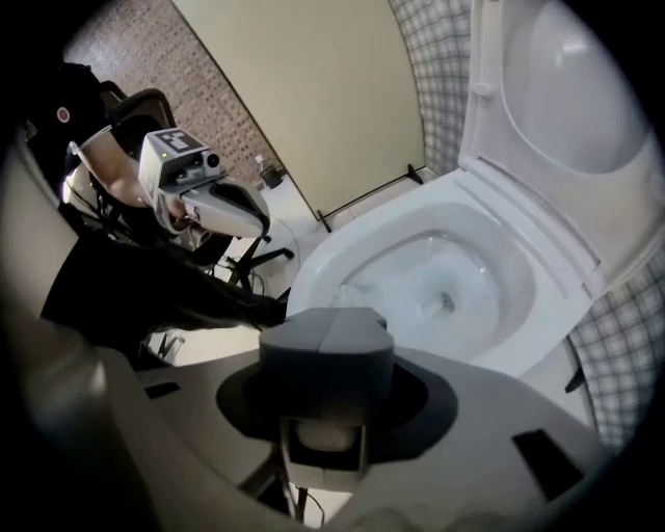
pixel of the bowl	[342, 244]
depth of the spot at [296, 222]	120 centimetres.
the spot at [326, 202] distance from lens	97 centimetres.
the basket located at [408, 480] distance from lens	Not visible.
